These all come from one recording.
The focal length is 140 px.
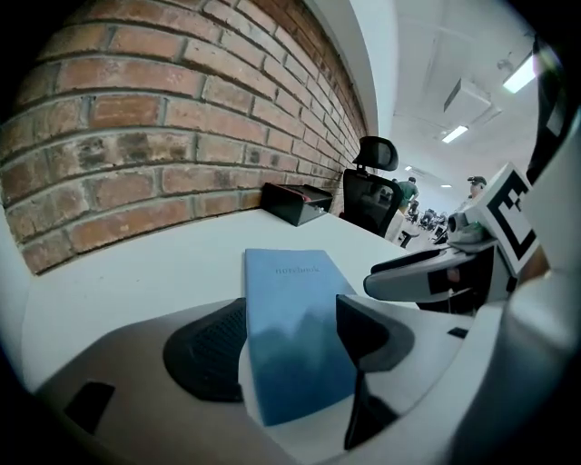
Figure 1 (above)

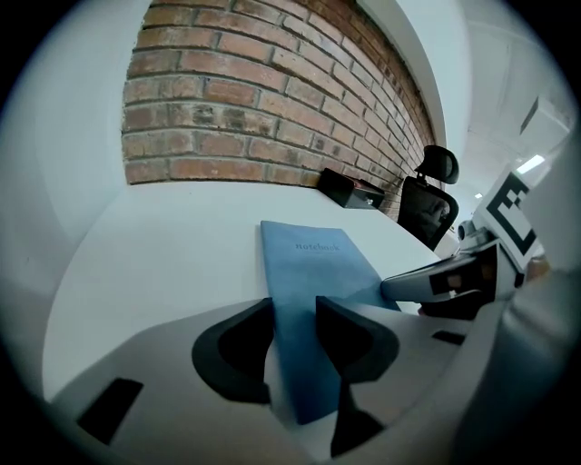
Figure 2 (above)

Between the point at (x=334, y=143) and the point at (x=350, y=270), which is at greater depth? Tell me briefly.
The point at (x=334, y=143), I'd say.
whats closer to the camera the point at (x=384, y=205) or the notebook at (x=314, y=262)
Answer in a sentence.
The notebook at (x=314, y=262) is closest.
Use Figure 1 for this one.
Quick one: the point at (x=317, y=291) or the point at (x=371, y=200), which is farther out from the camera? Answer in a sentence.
My answer is the point at (x=371, y=200).
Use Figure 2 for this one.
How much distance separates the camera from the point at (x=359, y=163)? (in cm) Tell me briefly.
Somewhere near 51.4 cm.
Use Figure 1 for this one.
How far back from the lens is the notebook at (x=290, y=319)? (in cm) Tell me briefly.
Somewhere near 13.1 cm.
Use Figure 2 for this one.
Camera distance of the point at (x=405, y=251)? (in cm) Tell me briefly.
Around 28.9 cm.
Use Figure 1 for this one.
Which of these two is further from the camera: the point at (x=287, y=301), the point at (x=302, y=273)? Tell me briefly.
The point at (x=302, y=273).
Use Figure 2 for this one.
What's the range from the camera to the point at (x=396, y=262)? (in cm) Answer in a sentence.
I'd estimate 23.4 cm.
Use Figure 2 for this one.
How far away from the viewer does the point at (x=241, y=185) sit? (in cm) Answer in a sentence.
It's 31.9 cm away.
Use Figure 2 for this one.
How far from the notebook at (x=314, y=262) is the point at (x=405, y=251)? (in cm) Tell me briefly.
Close to 29.0 cm.
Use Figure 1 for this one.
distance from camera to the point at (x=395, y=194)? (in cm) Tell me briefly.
Depth: 61.8 cm.
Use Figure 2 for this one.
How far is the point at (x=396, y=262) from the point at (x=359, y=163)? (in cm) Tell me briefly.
roughly 45.0 cm
